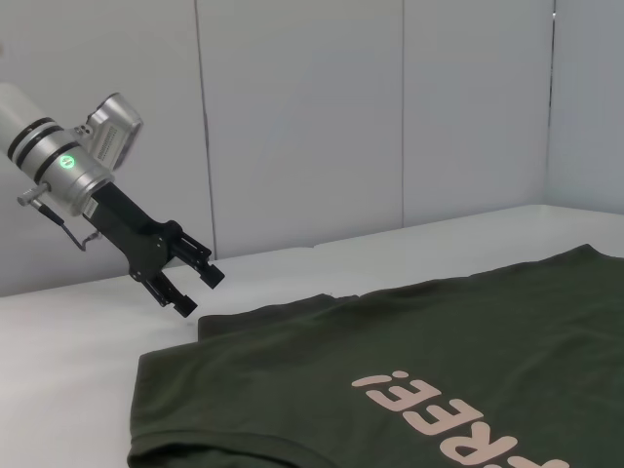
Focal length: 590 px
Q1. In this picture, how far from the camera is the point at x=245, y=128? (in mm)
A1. 935

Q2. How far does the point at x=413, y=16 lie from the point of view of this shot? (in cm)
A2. 106.6

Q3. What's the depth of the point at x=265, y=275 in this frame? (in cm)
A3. 81.7

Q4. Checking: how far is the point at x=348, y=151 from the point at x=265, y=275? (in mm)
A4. 328

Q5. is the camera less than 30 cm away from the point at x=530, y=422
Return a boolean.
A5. False

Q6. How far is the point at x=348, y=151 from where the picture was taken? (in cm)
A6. 104.1

